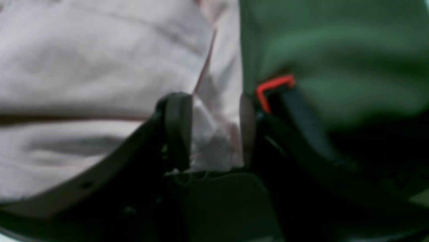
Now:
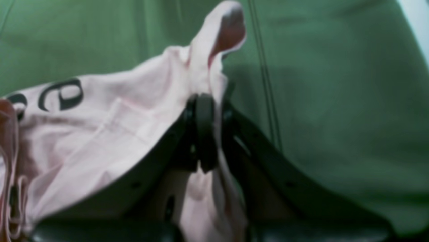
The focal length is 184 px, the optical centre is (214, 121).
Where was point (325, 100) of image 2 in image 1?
out of view
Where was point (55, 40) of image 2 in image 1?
out of view
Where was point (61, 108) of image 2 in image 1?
out of view
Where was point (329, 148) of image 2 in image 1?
[286, 13]
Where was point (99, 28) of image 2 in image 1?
out of view
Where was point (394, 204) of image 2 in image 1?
[356, 74]
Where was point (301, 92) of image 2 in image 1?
out of view
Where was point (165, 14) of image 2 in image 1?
out of view
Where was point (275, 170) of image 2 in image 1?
on the gripper
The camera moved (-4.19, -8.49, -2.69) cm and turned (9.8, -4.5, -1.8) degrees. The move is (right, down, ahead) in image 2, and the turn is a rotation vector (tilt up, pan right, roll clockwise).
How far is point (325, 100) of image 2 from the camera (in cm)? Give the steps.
Same point in image 1: out of view, so can't triangulate
Depth by eye: about 19.2 cm
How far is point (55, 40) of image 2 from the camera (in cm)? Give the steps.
Same point in image 1: out of view, so can't triangulate
Depth by eye: about 23.3 cm
